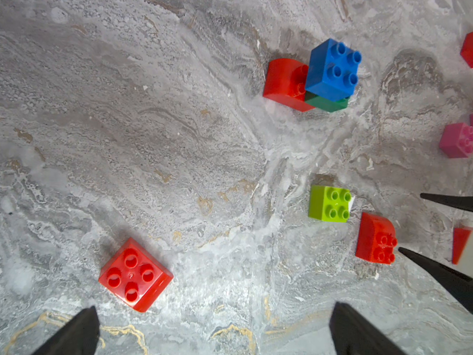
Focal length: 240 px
1. Suppose the image were accidentally flipped horizontally. Would the square red brick at (135, 273) then show up to the left or right of the pink brick at (458, 140)?
right
2. If y increases upward from the bottom of the image, is the y of the square red brick at (135, 273) minus the y of the blue brick at (333, 70) positive or negative?
negative
3. Suppose a tracker confused the two and placed the square red brick at (135, 273) at the pink brick at (458, 140)'s location. In the image, is its error toward the right or left?
right
4. In the OpenGL convention, where the camera looks down the negative z axis, which object has a z value nearer to zero, the pink brick at (458, 140) or the square red brick at (135, 273)?
the square red brick
5. Suppose the image is mirrored top-to-bottom; is the blue brick at (333, 70) then positioned higher in it than the square red brick at (135, 273)?
no
6. Using a heat-style depth colormap where near is light and far is dark, would the blue brick at (333, 70) or the pink brick at (458, 140) be the darker patch? Answer the blue brick at (333, 70) or the pink brick at (458, 140).
the pink brick
